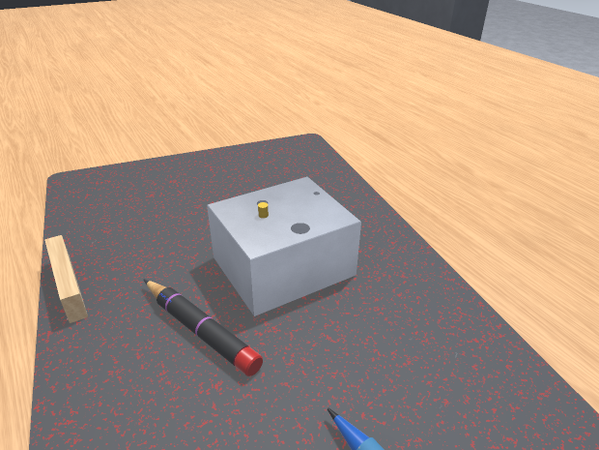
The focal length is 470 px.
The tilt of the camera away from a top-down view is 55 deg.
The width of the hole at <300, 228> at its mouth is 13 mm.
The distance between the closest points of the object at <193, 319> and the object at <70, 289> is 42 mm.
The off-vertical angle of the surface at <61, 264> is 90 deg.
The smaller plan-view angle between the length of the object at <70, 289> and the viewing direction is 30 deg.
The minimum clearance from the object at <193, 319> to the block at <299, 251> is 25 mm.
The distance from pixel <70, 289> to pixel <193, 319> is 86 mm.
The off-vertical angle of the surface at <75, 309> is 0 deg.
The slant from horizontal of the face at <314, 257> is 90 deg.
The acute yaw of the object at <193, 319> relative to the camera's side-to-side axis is 42 deg.
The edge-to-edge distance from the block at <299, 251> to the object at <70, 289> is 98 mm.
